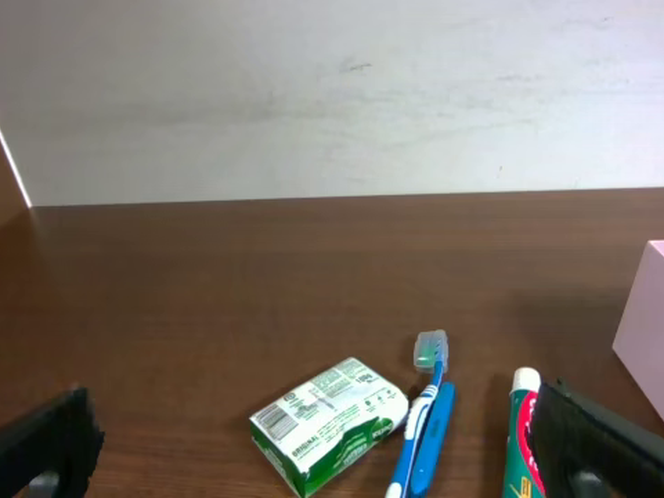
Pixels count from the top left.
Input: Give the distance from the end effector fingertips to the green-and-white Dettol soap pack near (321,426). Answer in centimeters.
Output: Roughly 17.4 cm.
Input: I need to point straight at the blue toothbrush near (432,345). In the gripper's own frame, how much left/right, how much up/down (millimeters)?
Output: It's 85 mm right and 139 mm down in the gripper's frame.
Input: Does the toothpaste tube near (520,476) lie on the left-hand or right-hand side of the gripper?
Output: I'm going with right.
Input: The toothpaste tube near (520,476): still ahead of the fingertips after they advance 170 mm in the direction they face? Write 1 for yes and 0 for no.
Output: 0
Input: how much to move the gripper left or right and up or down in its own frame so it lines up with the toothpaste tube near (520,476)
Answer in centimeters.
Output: You'd move 10.9 cm right and 14.1 cm down.
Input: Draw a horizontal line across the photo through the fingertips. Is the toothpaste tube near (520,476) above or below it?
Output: In the photo, the toothpaste tube near (520,476) is below the fingertips.
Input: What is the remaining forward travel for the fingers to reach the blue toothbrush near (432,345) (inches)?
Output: 7.8 in more.
